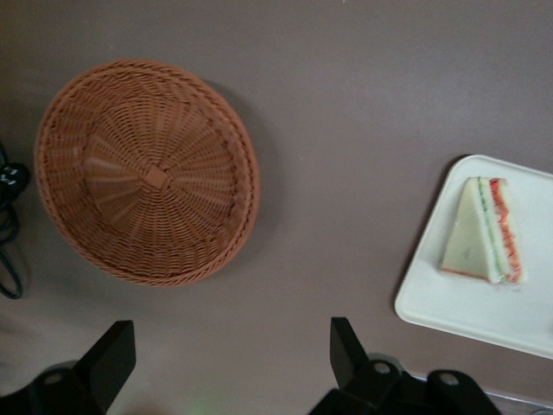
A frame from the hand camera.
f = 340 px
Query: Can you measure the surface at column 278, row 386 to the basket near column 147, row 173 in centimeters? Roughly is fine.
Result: about 41 centimeters
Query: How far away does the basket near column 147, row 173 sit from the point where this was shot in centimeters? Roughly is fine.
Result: about 47 centimeters
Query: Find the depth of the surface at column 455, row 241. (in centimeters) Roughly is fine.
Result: about 47 centimeters
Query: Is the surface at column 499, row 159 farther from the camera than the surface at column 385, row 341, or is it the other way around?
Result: the surface at column 385, row 341
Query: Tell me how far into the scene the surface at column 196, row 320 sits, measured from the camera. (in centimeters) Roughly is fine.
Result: about 54 centimeters
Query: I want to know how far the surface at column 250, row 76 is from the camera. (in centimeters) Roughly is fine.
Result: about 43 centimeters
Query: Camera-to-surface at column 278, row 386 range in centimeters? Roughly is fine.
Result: about 57 centimeters
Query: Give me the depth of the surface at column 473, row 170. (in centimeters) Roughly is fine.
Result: about 45 centimeters
